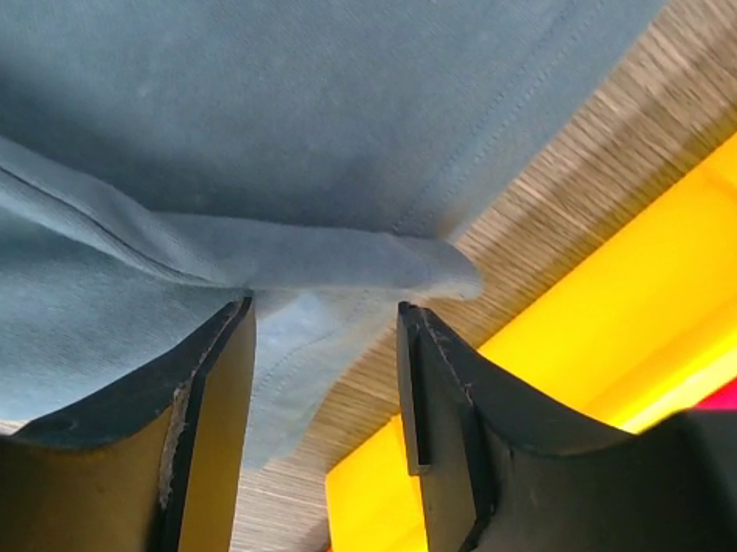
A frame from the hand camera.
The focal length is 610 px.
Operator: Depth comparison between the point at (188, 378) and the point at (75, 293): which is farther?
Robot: the point at (75, 293)
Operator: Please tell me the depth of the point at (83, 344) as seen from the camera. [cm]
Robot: approximately 14.8 cm
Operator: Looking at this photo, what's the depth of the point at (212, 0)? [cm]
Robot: approximately 13.0 cm
